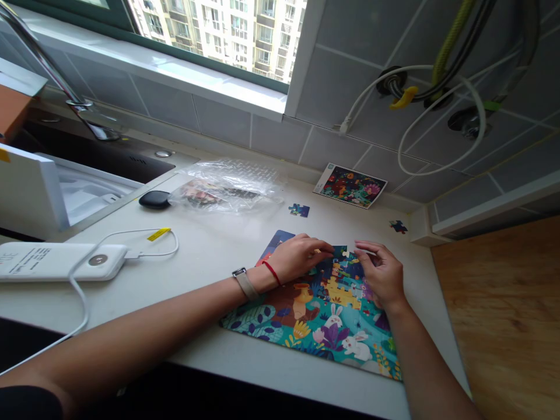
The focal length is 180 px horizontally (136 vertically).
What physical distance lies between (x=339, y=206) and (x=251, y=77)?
1.660ft

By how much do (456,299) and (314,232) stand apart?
0.349m

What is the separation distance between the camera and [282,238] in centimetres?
41.1

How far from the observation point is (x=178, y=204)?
44.5 cm

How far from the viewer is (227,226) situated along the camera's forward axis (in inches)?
16.84

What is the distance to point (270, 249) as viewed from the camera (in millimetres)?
392

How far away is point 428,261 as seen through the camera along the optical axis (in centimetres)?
42.7

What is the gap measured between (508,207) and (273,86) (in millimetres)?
636

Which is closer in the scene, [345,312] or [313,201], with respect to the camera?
[345,312]

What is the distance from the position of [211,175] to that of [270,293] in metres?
0.350

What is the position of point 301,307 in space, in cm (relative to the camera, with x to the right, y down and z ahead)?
(4.1, 22.8, 32.6)

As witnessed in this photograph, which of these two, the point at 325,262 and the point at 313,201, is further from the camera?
the point at 313,201

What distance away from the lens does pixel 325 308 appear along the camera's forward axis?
0.326 meters

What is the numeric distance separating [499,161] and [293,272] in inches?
20.67

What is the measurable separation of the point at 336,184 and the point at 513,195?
1.161ft

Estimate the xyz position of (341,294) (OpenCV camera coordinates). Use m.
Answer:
(0.122, 0.218, 0.348)

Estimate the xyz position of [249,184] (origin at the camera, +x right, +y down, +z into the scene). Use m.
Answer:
(-0.068, -0.077, 0.434)

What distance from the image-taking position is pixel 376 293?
1.000ft

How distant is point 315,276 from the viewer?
0.362 meters

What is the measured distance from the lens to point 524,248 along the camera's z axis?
0.878 feet
